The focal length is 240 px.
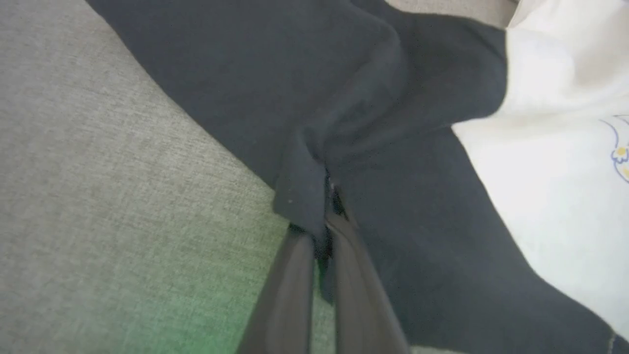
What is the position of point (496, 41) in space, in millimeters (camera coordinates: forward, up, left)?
(133, 72, -104)

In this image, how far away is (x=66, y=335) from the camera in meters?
0.077

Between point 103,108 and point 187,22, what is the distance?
63 mm

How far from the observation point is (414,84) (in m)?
0.132

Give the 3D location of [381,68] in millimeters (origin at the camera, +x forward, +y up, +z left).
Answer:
(130, 54, -36)

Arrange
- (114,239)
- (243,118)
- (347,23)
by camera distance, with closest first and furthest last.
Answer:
1. (114,239)
2. (243,118)
3. (347,23)

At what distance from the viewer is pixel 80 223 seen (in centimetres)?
8.9

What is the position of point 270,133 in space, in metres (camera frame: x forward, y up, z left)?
(0.117, 0.017, 0.021)

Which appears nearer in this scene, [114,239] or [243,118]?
[114,239]

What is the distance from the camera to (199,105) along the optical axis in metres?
0.118

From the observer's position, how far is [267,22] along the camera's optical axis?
0.445 ft

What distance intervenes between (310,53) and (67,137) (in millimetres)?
122

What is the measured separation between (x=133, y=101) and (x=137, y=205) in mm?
50

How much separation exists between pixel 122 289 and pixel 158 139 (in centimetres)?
6.0

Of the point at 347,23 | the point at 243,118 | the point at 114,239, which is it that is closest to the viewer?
the point at 114,239

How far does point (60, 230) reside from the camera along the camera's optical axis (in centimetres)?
8.8

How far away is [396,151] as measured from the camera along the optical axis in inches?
4.82

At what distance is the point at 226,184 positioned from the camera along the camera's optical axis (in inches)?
3.96

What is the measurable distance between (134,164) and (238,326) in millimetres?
77

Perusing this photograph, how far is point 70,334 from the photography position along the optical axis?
77 mm

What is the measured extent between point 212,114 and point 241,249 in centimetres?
6.6

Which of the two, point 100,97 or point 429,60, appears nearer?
point 100,97
